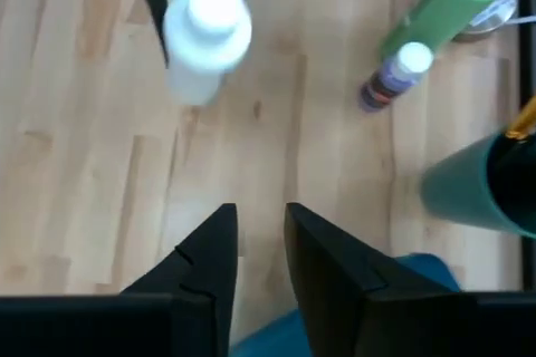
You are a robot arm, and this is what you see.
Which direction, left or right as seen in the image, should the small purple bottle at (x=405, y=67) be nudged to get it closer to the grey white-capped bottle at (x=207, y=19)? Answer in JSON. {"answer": "left"}
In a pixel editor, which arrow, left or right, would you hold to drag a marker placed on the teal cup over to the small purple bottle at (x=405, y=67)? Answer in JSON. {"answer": "left"}
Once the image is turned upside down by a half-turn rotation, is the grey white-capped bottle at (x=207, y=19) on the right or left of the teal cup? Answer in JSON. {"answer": "right"}
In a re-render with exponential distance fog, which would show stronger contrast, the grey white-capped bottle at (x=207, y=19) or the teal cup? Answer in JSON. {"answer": "the grey white-capped bottle"}
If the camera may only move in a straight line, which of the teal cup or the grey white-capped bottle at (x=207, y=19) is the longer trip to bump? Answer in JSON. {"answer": "the teal cup"}
